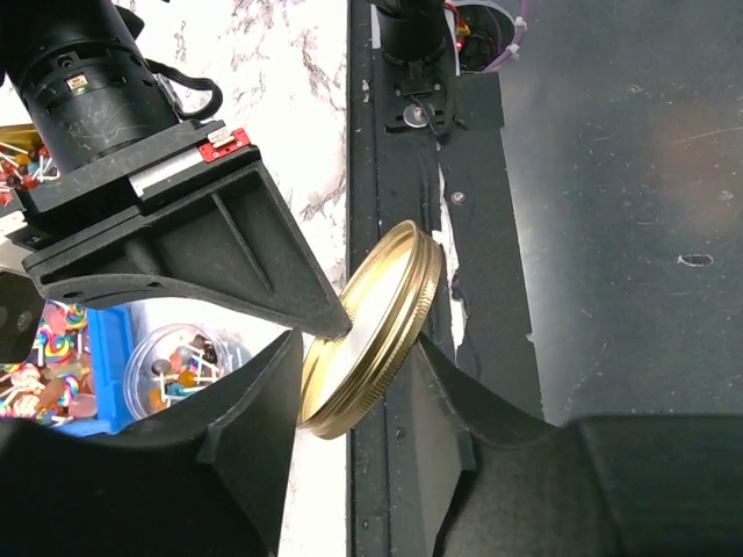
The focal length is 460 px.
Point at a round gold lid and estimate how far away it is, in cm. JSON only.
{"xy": [350, 383], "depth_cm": 13.9}
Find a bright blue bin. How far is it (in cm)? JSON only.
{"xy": [109, 325], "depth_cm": 38.2}
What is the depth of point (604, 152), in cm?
40.3
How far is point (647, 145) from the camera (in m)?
0.398
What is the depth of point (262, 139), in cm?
47.2
